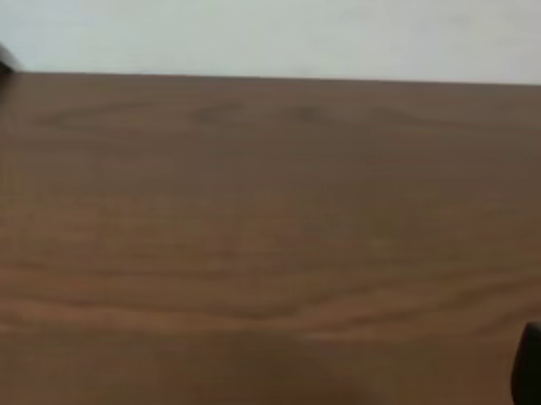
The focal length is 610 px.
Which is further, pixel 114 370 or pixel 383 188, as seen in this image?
pixel 383 188

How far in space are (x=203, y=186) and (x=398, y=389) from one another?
0.199 metres

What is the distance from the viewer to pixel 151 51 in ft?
1.920

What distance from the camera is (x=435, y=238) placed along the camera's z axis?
409mm

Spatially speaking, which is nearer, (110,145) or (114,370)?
(114,370)

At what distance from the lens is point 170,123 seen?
0.513 meters

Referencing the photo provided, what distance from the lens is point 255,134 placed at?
508mm

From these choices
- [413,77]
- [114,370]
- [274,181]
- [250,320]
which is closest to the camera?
[114,370]

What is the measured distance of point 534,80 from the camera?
0.644 m

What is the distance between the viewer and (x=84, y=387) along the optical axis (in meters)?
0.283

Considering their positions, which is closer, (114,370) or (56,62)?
(114,370)

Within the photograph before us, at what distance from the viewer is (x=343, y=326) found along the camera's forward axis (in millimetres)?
334

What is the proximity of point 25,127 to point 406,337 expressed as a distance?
347mm

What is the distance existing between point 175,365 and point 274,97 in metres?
0.330

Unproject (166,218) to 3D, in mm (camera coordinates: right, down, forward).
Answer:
(-70, 10, 400)

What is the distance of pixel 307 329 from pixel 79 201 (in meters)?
0.183

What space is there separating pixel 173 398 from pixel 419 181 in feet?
0.867

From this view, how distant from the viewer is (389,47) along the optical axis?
60.7 cm

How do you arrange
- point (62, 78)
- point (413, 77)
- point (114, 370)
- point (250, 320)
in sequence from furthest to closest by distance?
point (413, 77) > point (62, 78) > point (250, 320) > point (114, 370)

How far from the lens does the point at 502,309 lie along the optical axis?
359 mm

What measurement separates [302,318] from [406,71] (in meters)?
0.367

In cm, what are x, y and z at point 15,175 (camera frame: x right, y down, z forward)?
(-18.8, -2.0, 42.7)

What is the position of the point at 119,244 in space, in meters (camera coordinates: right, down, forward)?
(-0.095, 0.026, 0.373)
